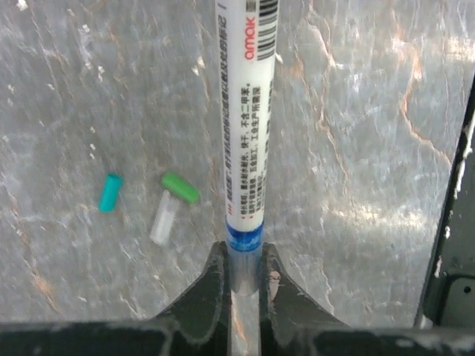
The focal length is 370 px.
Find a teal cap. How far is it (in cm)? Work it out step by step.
Position in the image: (113, 183)
Edge pixels: (104, 211), (115, 174)
Apparent size = √((115 − 104)² + (211 − 174)²) = 39 px
Real size ≈ 3.2 cm
Distance = focal length × real size ÷ apparent size = 370 × 3.2 ÷ 39 = 30.4 cm
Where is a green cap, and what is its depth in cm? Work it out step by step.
Position in the image: (176, 184)
Edge pixels: (163, 176), (196, 200)
Apparent size = √((196 − 163)² + (200 − 176)²) = 41 px
Real size ≈ 3.3 cm
Distance = focal length × real size ÷ apparent size = 370 × 3.3 ÷ 41 = 29.8 cm
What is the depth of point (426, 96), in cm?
28.4
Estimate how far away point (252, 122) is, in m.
0.08
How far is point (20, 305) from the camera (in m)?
0.33
